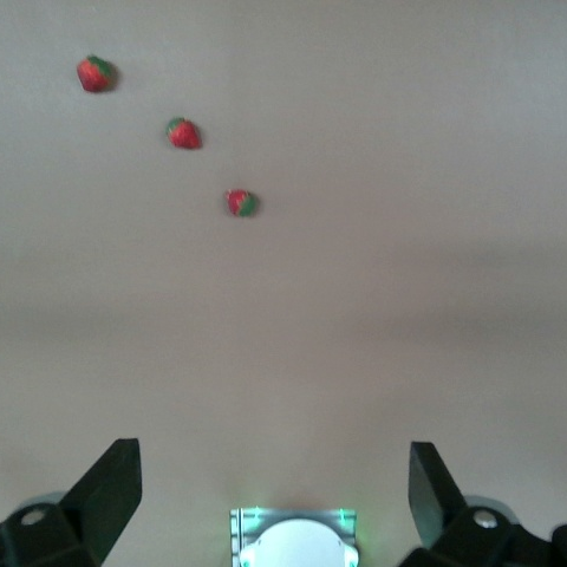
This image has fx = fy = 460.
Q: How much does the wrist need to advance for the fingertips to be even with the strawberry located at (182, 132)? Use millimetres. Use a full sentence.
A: Ignoring sideways offset, the strawberry located at (182, 132) is ahead of the fingertips along the gripper's pointing direction by 372 mm.
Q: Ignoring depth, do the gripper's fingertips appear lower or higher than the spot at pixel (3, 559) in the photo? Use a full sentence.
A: In the photo, the gripper's fingertips appear higher than the spot at pixel (3, 559).
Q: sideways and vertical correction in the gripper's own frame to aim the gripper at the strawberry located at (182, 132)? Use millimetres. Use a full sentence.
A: The sideways and vertical offset from the gripper's axis to the strawberry located at (182, 132) is 129 mm left and 189 mm up.
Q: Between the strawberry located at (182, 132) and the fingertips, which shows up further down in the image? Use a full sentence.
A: The fingertips are further down in the image.
